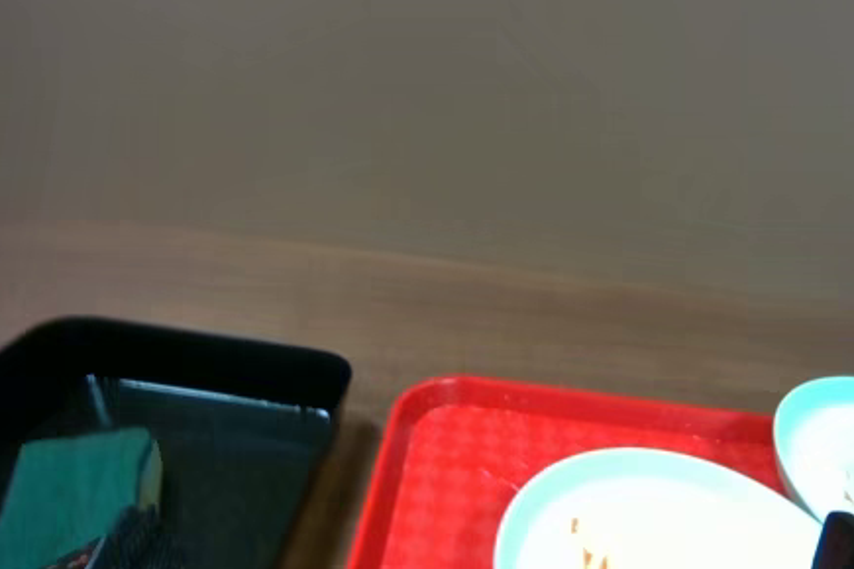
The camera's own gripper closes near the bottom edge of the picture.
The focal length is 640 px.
Sideways move to line up with the plate at [739, 536], please. Report lengths in inches.
Answer:
5.1 inches to the right.
Is the green sponge leftwards compared to the claw?
Answer:
Yes.
Is the tray at [481, 430] right of the gripper or left of it?
Answer:
Left.
Still short of the green sponge after the jaws advance 3 inches straight ahead?
Answer:
Yes.
What depth does the camera see the plate at [739, 536] at in inches?
Answer:
13.3 inches.
